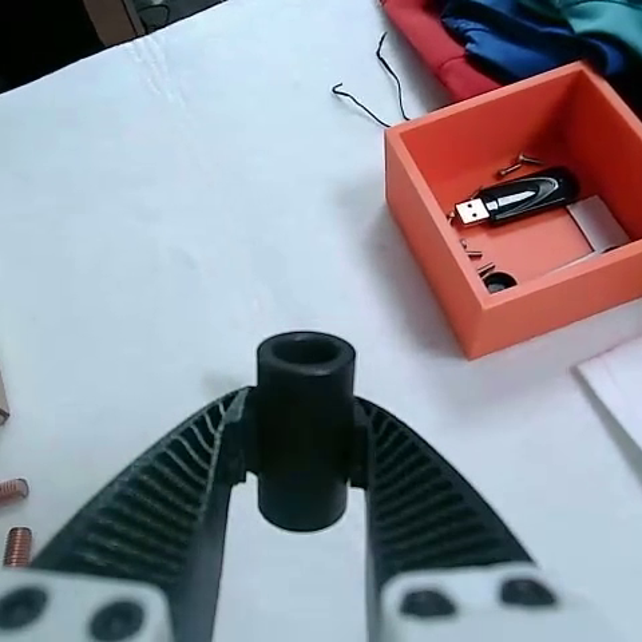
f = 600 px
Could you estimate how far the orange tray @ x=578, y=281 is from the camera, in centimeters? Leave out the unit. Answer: 23.5
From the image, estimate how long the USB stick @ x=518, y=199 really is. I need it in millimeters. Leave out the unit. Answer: 60
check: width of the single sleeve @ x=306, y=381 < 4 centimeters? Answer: Yes
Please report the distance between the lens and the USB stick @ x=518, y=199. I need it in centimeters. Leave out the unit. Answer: 29.1
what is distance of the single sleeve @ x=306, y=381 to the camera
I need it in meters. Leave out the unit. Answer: 0.121
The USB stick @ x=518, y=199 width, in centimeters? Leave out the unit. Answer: 1.9
